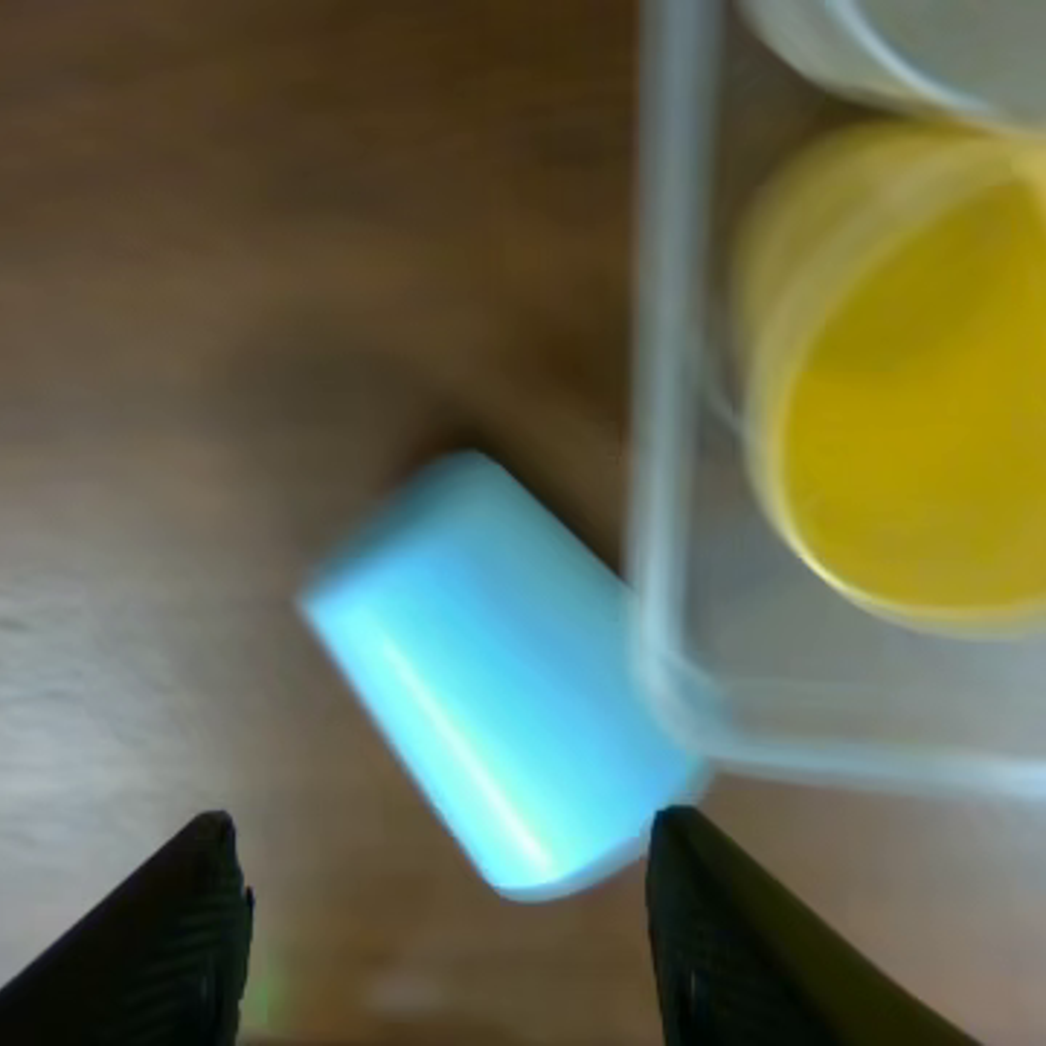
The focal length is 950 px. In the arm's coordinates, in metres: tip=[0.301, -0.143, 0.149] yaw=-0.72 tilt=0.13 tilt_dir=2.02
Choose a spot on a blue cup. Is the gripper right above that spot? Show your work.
Blue cup: at (463, 605)
Spot straight below the gripper: (529, 414)
Gap right in the picture ≈ -0.010 m
Gap up in the picture ≈ -0.026 m
Picture right, in the arm's axes = (cos(yaw), sin(yaw)) = (cos(-0.72), sin(-0.72)) = (0.752, -0.659)
Picture up, in the arm's axes = (-sin(yaw), cos(yaw)) = (0.659, 0.752)
Move = gap right × picture right + gap up × picture up = -0.010 × (0.752, -0.659) + (-0.026) × (0.659, 0.752) = (-0.025, -0.013) m
Goal = tip + move = (0.301, -0.143) + (-0.025, -0.013) = (0.276, -0.156) m
Length of the move = √((-0.025)² + (-0.013)²) = 0.028 m
Lined up (within 0.02 m)? 0.028 ≥ 0.02, so no
